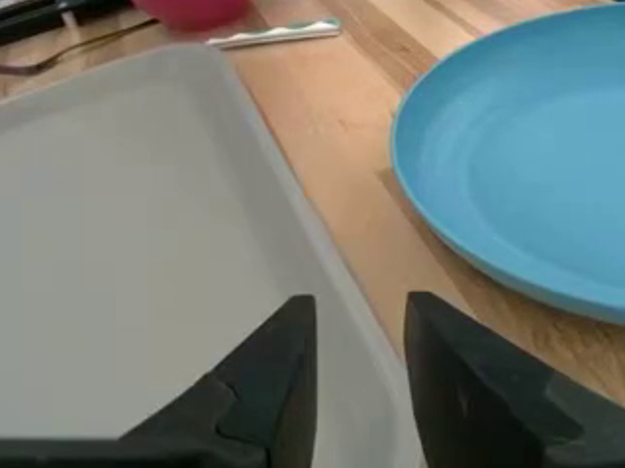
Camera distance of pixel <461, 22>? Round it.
About 0.49 m

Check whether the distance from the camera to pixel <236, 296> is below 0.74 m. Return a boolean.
True

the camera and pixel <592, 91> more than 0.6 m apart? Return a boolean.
False

